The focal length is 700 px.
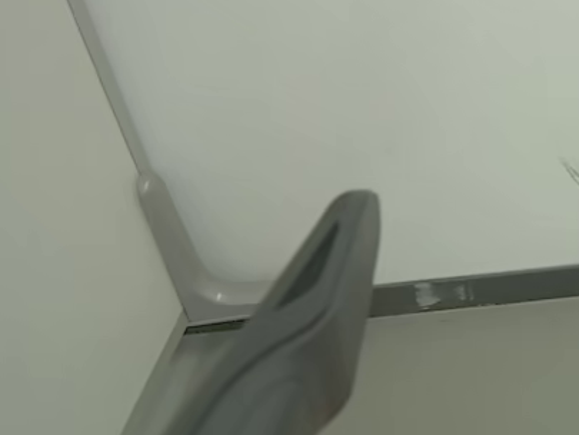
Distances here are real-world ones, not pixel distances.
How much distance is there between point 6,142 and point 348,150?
0.33 metres

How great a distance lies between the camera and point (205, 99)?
0.84m

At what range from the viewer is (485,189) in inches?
32.16

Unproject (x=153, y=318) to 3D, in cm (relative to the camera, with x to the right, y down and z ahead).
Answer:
(-14.2, 11.0, 89.6)

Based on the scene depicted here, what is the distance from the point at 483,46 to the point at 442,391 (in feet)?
1.27

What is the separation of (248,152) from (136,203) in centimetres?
13.0

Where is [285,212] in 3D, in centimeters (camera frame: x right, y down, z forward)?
(-0.3, -0.6, 90.2)

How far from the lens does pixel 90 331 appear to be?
31.00 inches

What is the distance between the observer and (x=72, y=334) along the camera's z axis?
0.77 metres

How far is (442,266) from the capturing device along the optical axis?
895 millimetres

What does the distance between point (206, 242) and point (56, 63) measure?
286 mm

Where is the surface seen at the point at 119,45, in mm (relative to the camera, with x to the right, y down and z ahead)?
(-177, -187, 831)

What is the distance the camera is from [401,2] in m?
0.72

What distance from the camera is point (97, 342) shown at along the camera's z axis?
2.621ft

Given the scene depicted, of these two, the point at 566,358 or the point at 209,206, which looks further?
the point at 209,206

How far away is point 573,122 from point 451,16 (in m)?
0.19

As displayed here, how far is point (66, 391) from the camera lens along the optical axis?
0.75 metres

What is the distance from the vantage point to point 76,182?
2.582 ft

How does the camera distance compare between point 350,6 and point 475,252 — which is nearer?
point 350,6

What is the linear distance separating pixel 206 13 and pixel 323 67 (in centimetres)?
13.2
